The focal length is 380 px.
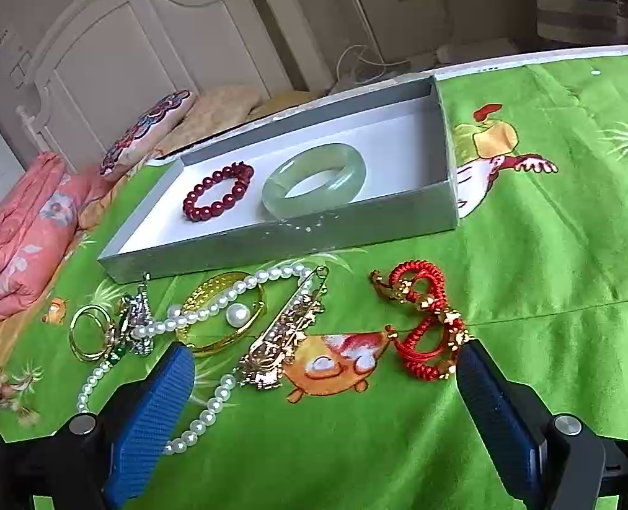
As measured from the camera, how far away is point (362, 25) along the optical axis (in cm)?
91.1

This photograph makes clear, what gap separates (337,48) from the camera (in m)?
0.992

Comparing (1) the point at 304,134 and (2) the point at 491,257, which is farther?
(1) the point at 304,134

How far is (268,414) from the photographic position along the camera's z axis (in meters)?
0.162

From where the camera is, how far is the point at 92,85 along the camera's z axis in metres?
1.242

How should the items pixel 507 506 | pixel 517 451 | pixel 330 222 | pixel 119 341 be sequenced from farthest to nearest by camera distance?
pixel 119 341 > pixel 330 222 > pixel 507 506 > pixel 517 451

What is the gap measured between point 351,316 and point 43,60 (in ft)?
5.802

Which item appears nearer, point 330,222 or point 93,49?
point 330,222

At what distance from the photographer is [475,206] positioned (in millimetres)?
204

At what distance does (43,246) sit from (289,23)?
972mm

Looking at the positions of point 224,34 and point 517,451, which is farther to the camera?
point 224,34

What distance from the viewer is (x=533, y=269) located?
0.155 meters

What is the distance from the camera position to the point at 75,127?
1429mm

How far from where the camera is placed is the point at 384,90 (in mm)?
314

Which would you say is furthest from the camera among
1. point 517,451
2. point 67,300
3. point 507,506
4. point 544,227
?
point 67,300

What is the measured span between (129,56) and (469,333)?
1.420 metres

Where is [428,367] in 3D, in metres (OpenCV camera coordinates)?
(0.045, 0.045, 0.143)

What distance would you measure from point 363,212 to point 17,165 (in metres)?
2.488

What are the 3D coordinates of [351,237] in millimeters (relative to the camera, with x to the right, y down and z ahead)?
(21, -10, 216)

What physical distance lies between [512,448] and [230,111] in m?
1.086

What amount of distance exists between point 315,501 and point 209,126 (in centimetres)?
98.6

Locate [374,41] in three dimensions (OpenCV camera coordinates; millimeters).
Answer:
(162, -579, 915)

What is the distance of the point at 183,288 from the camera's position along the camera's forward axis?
0.268m
